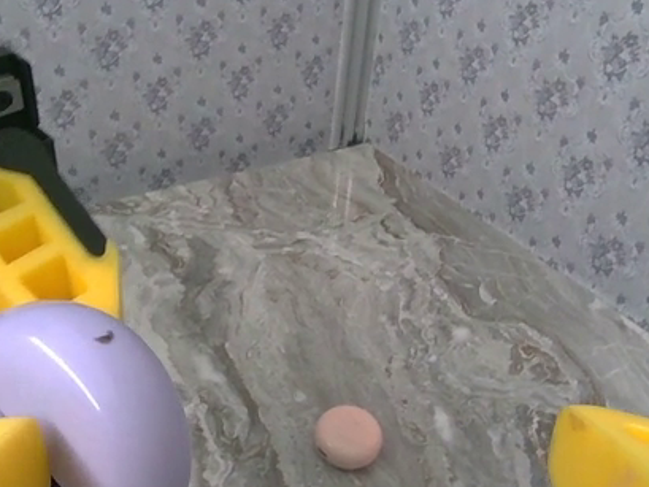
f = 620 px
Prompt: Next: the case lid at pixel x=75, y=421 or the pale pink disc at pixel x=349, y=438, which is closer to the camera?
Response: The case lid sits closer.

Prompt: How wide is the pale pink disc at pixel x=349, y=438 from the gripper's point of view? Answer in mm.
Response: It measures about 49 mm.

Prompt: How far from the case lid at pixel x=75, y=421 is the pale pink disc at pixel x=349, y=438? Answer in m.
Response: Roughly 0.385 m.

